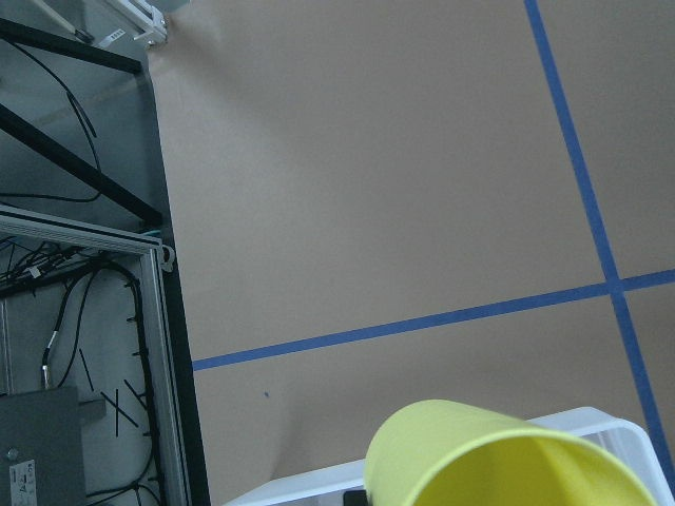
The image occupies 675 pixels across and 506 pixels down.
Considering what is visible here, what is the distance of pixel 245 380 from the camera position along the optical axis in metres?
0.48

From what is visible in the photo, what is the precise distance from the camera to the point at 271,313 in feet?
1.59

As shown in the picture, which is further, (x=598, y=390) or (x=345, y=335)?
(x=345, y=335)

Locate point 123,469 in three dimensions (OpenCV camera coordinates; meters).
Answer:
(-0.601, 0.601, 1.375)

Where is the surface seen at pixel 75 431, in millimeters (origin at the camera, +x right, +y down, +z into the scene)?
(-724, 485, 1349)

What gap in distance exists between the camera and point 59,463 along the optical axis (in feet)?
4.16

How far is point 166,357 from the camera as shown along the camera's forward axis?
1.37m

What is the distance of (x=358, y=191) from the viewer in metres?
0.47

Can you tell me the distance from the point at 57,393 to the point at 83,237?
447mm

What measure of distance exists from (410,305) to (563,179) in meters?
0.17

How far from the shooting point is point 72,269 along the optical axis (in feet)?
4.91

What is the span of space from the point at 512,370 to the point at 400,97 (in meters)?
0.27

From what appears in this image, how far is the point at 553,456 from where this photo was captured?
0.645 ft

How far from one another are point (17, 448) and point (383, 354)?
1.12 meters

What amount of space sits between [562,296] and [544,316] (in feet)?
0.07

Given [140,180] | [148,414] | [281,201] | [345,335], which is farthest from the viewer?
[140,180]

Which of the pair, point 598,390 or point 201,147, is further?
point 201,147

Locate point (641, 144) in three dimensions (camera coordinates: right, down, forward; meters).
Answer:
(0.246, -0.090, 0.396)

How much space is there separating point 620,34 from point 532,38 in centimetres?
7.0

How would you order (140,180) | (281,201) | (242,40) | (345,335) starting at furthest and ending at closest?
(140,180) → (242,40) → (281,201) → (345,335)

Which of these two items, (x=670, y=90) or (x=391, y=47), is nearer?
(x=670, y=90)

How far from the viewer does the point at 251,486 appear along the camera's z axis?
47.0 centimetres

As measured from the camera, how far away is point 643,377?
37.8cm
